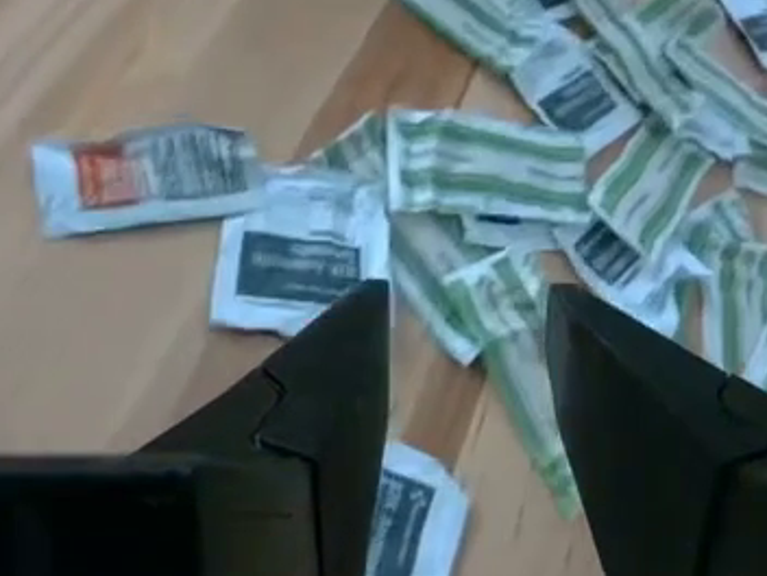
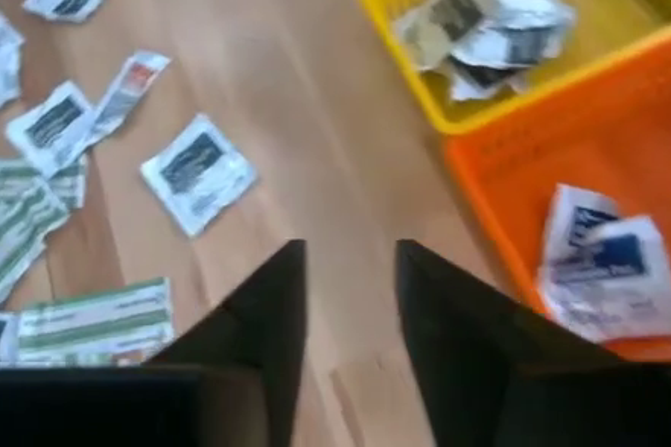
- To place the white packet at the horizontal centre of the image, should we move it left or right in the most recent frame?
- right
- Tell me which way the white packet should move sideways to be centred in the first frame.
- right
